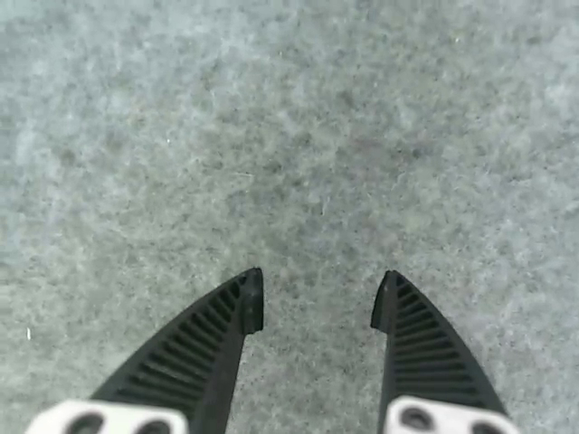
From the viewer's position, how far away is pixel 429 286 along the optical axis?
0.469 ft

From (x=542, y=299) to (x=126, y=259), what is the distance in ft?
0.477

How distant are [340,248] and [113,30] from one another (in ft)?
0.345

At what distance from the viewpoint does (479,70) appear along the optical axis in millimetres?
139

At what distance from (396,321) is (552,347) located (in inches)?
3.08

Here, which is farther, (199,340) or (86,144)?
(86,144)

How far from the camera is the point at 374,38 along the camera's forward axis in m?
0.138

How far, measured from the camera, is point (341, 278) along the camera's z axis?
5.58 inches

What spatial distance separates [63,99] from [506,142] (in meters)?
0.150

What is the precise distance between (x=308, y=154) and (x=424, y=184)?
0.041 m

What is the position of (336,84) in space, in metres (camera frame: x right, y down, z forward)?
(0.013, -0.045, 0.138)

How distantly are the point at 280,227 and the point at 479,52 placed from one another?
9.0 cm

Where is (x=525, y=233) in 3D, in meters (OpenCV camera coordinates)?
(0.079, 0.006, 0.143)

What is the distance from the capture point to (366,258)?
5.57 inches

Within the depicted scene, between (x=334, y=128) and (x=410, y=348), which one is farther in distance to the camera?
(x=334, y=128)

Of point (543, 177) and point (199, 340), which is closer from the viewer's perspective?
point (199, 340)

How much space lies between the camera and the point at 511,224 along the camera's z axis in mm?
142

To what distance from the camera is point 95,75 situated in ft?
0.446

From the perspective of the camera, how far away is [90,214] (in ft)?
0.454

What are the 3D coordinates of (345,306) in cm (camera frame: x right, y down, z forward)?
(1.6, 3.1, 14.2)

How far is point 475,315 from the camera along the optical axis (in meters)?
0.144
